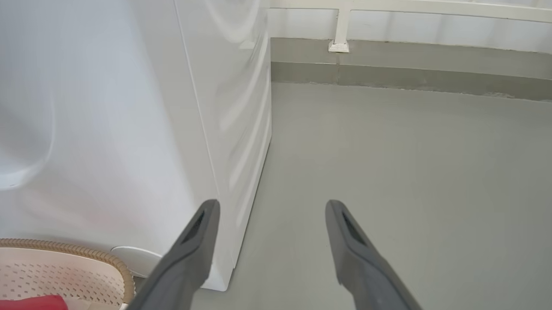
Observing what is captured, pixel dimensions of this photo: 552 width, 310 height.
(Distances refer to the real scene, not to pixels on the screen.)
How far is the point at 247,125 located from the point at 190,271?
39.3 centimetres

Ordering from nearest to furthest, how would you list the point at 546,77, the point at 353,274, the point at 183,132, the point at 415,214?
1. the point at 353,274
2. the point at 183,132
3. the point at 415,214
4. the point at 546,77

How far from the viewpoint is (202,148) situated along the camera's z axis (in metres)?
0.262

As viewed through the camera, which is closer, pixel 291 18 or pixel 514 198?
pixel 514 198

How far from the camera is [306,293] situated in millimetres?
427

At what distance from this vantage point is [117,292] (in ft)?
1.179

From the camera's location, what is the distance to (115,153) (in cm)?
22.7

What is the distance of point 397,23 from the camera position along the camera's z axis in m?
1.095

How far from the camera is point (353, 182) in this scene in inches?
25.06

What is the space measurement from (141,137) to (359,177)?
53.8 centimetres

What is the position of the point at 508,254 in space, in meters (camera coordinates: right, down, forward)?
(0.433, 0.185, 0.487)

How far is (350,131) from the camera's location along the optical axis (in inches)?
31.44

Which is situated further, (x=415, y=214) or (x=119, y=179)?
(x=415, y=214)

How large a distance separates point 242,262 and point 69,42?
1.342 feet

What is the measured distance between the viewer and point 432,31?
43.02 inches

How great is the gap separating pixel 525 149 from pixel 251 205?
0.757 m

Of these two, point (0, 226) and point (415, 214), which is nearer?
point (0, 226)

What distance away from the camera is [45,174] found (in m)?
0.260

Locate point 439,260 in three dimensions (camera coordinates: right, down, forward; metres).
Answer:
(0.300, 0.192, 0.479)

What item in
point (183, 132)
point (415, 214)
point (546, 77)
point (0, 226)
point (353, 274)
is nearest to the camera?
point (353, 274)

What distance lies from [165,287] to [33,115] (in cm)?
27.4

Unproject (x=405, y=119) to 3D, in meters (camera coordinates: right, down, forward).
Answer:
(0.389, -0.106, 0.845)

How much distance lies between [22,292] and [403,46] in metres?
1.317
